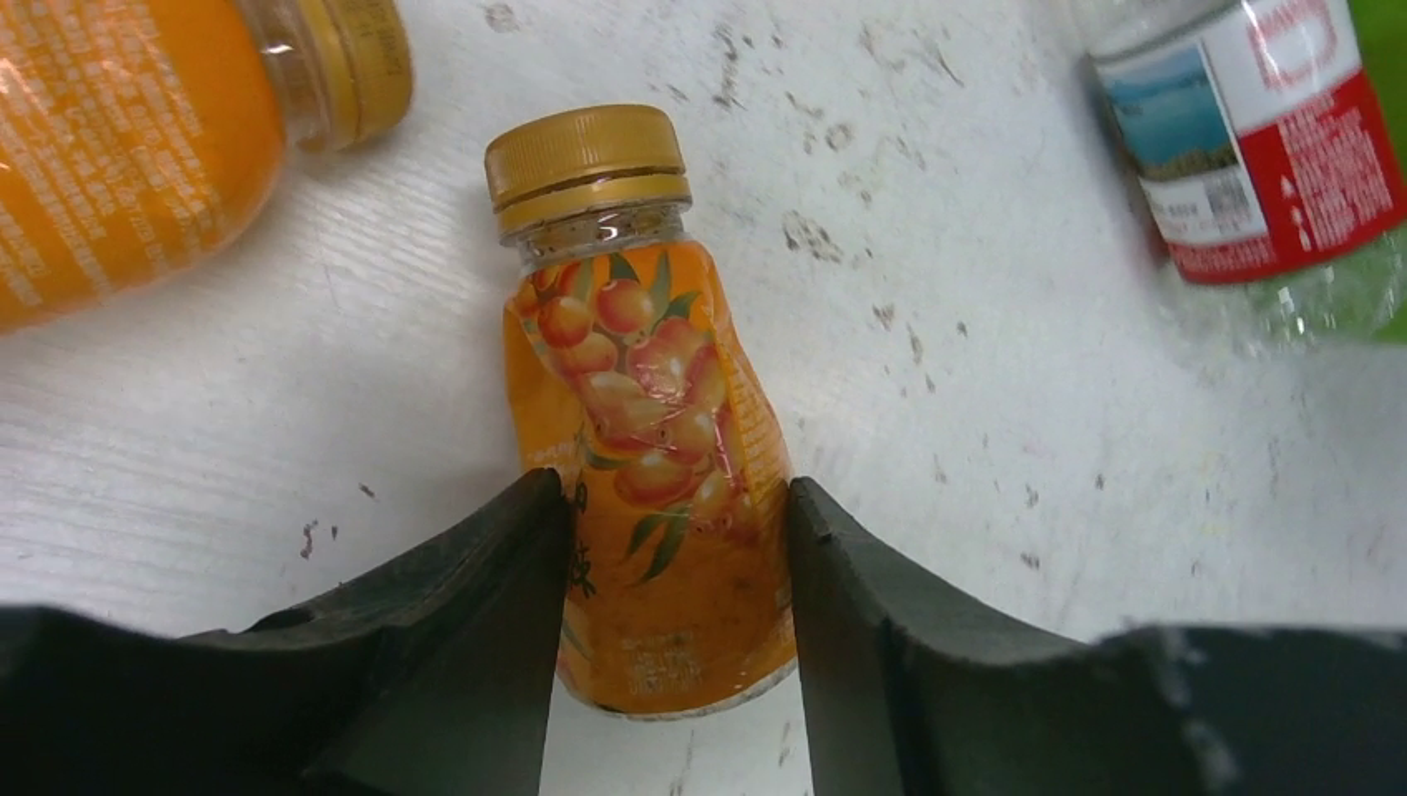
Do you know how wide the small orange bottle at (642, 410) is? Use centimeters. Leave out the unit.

5.0

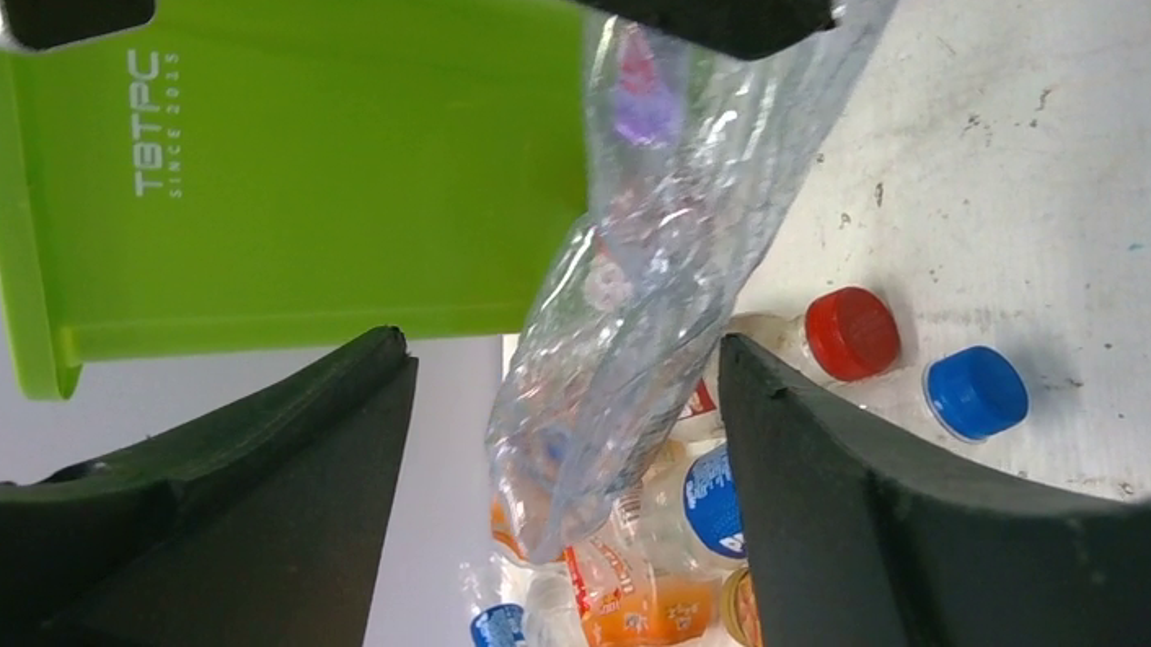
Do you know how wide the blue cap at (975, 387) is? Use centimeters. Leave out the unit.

3.3

